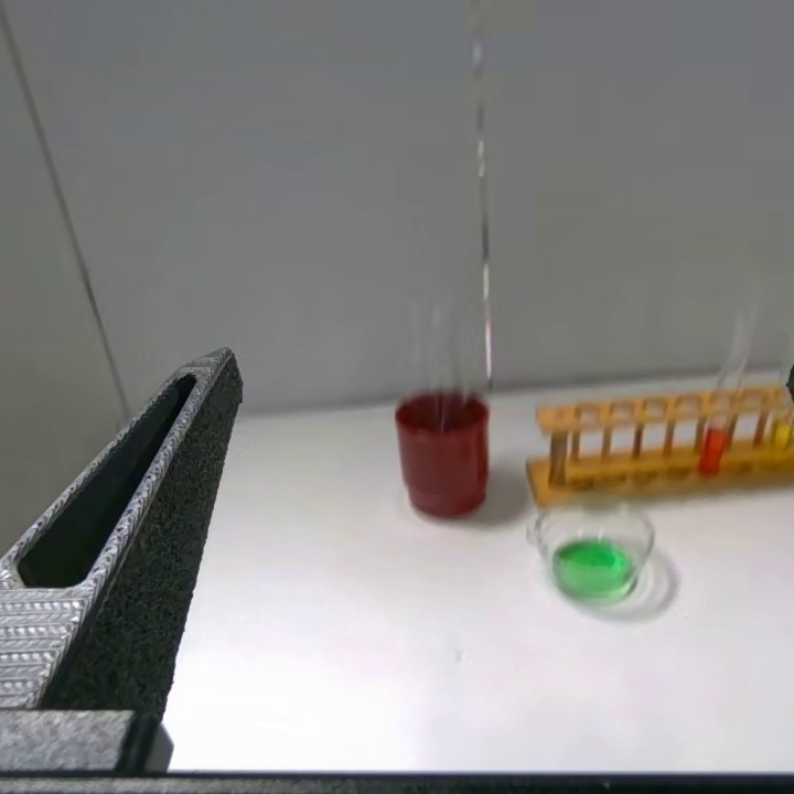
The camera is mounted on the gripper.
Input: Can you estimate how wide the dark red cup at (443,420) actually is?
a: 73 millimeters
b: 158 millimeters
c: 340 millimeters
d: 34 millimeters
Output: a
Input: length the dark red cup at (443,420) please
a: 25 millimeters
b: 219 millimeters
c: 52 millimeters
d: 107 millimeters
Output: d
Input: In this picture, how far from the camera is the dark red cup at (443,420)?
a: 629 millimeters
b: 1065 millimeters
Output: a
